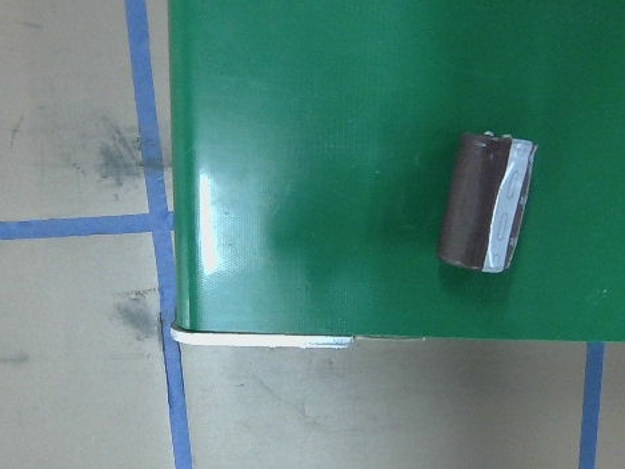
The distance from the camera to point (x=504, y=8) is 246 mm.
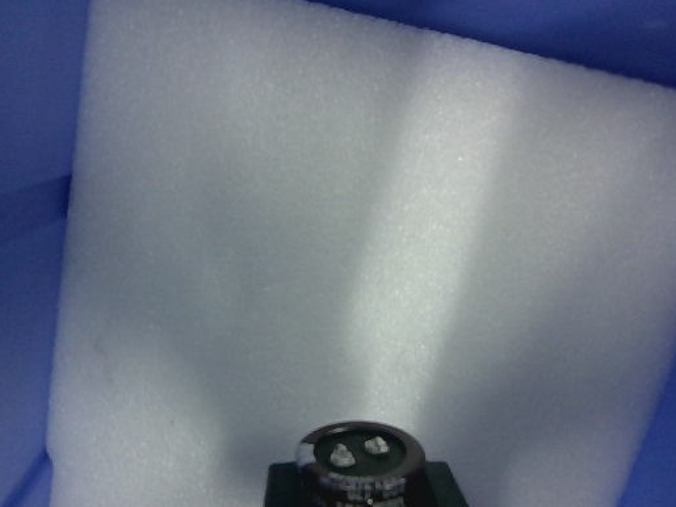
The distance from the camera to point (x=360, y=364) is 192 mm.
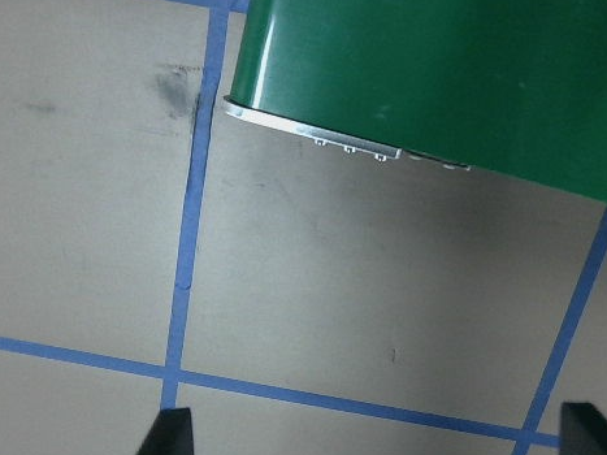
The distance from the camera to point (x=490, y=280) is 363 mm.
